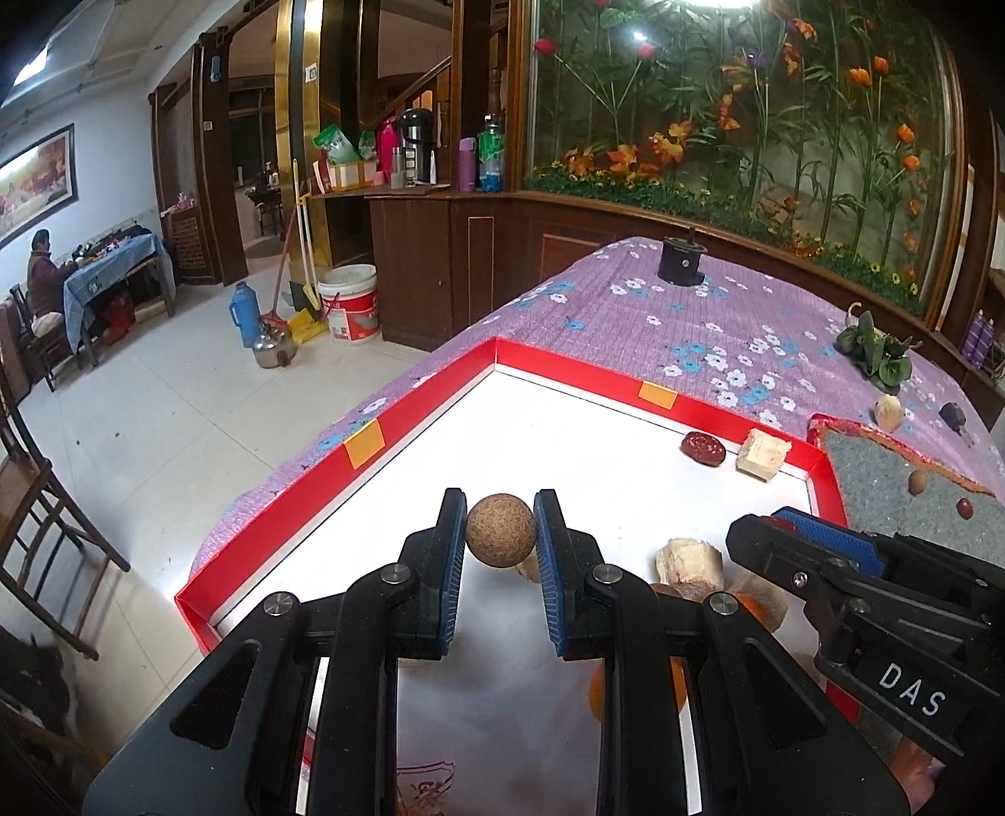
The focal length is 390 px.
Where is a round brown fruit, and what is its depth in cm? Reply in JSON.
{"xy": [501, 531], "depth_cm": 10.9}
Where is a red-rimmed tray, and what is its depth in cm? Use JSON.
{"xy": [566, 368], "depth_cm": 26.8}
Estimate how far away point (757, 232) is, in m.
1.050
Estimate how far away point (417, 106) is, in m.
1.487
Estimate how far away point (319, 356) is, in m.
1.766
